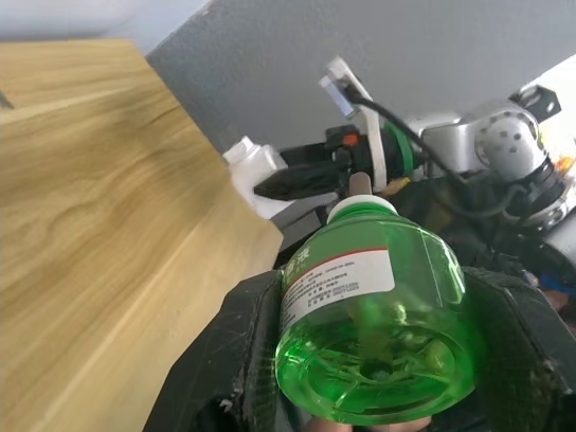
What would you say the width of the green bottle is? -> 1.3 inches
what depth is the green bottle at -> 2.8 inches
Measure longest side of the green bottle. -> 2.3 inches
